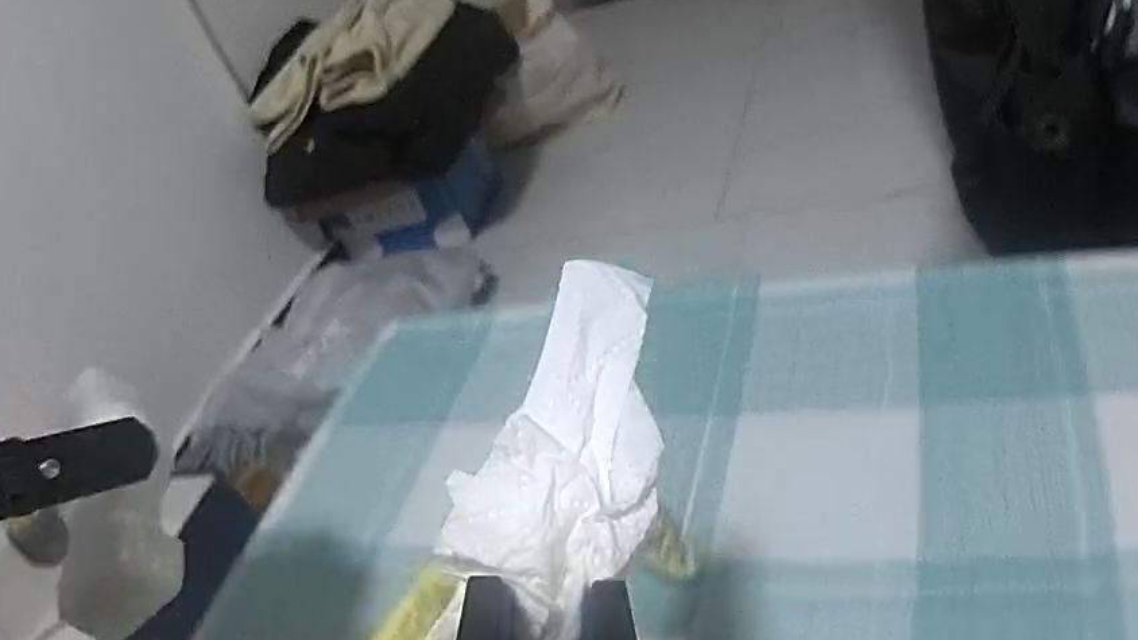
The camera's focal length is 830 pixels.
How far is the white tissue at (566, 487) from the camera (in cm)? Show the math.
Real size ≈ 2.8 cm
Edges: (490, 453), (651, 525)
Size in the image = √((651 − 490)² + (525 − 453)²) = 176 px
Distance = focal length × real size / size in the image = 830 × 2.8 / 176 = 13.2 cm
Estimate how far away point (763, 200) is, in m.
1.219
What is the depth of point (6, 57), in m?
0.907
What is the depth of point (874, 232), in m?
1.058
